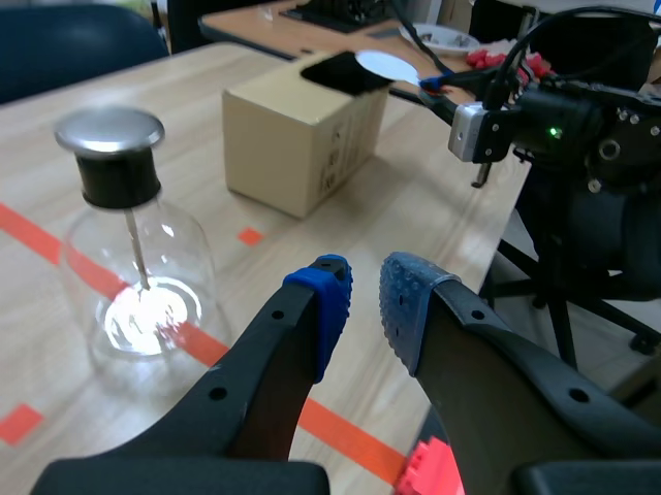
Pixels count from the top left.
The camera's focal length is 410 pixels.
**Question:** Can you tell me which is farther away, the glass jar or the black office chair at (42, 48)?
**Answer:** black office chair

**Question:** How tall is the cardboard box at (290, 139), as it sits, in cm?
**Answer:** 10.4

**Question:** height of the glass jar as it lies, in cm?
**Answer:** 15.5

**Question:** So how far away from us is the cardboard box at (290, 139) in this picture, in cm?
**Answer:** 35.7

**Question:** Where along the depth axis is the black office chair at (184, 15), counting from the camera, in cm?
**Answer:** 106.7

